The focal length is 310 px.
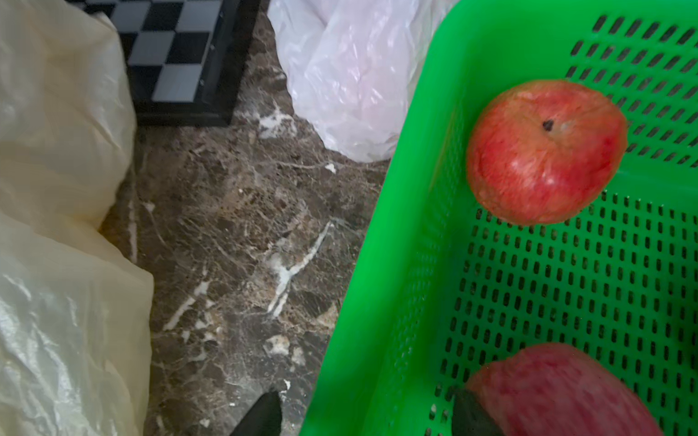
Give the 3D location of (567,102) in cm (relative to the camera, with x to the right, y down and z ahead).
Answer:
(10.8, -5.3, 14.9)

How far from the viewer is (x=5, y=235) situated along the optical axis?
13.2 centimetres

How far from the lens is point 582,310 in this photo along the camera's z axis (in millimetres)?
171

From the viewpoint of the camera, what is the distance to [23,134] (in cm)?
16.6

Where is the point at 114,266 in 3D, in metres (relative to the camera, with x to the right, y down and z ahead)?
(-0.125, 0.024, 0.167)

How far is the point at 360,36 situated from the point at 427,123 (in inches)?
2.35

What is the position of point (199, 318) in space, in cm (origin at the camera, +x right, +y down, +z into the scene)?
(-9.9, 6.3, 20.6)

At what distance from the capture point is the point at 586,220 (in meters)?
0.189

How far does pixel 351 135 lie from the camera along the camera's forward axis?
0.180m

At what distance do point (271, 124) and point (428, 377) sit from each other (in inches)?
8.07

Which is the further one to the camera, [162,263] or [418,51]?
[162,263]

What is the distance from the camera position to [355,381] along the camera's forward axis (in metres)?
0.097

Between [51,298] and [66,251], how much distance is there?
21 millimetres

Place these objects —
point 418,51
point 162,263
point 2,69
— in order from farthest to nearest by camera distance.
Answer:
point 162,263 → point 2,69 → point 418,51

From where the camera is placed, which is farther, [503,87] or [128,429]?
[503,87]

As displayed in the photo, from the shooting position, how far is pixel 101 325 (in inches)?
5.99

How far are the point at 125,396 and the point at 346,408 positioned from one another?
0.410 ft

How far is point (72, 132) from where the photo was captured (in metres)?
0.192

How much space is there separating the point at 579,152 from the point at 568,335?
0.098 meters

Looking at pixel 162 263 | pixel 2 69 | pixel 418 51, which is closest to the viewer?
pixel 418 51

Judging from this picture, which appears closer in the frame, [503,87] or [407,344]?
[407,344]

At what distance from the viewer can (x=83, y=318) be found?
0.145 meters
